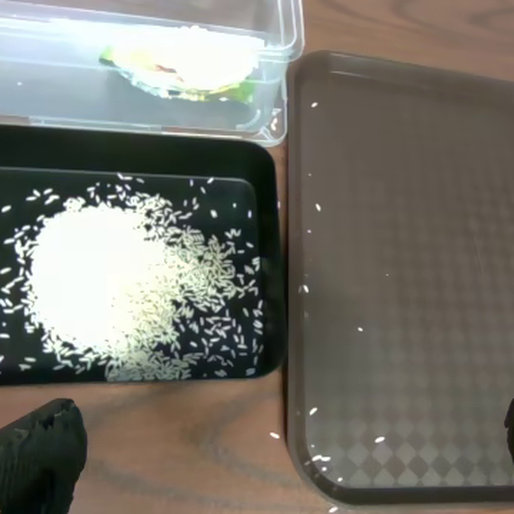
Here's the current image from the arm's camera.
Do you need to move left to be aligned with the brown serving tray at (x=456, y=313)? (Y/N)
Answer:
N
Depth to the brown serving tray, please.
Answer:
approx. 38.3 cm
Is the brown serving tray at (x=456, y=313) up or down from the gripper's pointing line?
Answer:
down
